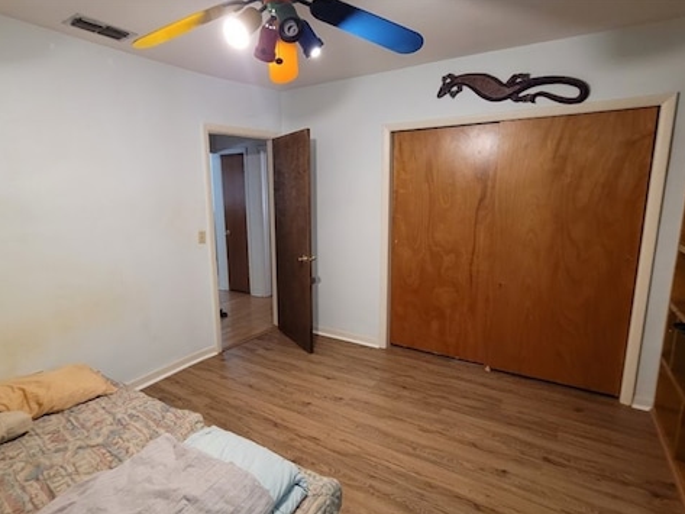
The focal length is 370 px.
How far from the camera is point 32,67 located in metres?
1.91

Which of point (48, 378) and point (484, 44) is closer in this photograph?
point (48, 378)

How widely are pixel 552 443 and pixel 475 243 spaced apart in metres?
1.37

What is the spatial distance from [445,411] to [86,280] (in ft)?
7.96

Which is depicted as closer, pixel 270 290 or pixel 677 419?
pixel 677 419

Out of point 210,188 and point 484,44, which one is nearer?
point 484,44

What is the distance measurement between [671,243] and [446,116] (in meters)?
1.59

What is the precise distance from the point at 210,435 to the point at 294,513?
1.54 ft

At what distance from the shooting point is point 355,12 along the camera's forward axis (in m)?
1.29

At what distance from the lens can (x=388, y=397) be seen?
2605 mm

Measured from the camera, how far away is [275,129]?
3.49 m

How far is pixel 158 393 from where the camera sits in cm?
258

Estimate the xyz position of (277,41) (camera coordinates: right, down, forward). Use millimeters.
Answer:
(-260, -845, 1453)

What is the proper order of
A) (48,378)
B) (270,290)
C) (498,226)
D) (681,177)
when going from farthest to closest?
(270,290) > (498,226) > (681,177) > (48,378)

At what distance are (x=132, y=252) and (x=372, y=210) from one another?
1.89 m

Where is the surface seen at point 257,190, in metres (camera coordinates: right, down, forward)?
(-1.11, -0.85, 4.71)

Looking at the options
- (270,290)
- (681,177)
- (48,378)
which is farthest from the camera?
(270,290)

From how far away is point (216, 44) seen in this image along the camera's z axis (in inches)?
89.2

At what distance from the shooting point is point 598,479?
1900 mm

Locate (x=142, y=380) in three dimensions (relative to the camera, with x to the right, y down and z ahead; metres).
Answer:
(-1.47, 0.90, 2.65)

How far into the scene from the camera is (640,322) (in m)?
2.45

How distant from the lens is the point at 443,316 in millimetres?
3138

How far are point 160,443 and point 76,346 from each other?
1338mm
